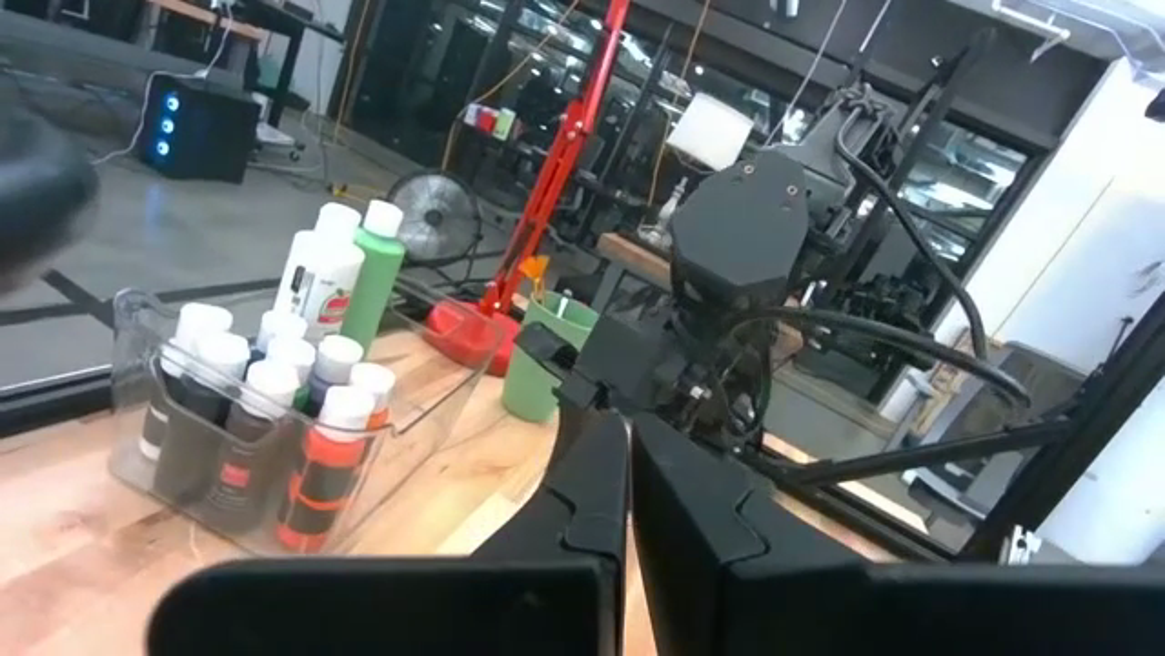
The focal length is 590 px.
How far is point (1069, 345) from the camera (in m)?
3.529
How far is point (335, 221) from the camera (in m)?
0.429
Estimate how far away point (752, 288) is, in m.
0.284
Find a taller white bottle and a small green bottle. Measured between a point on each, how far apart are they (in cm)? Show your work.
Taller white bottle: pixel (324, 257), depth ≈ 41.9 cm
Small green bottle: pixel (377, 243), depth ≈ 47.9 cm
Gap in the image plane ≈ 2.6 cm
Depth gap = 47.9 - 41.9 = 6.0 cm
Total distance = √(gap in the image plane² + depth gap²) = √(2.6² + 6.0²) = 6.5 cm
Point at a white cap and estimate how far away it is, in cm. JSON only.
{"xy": [341, 352], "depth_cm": 36.9}
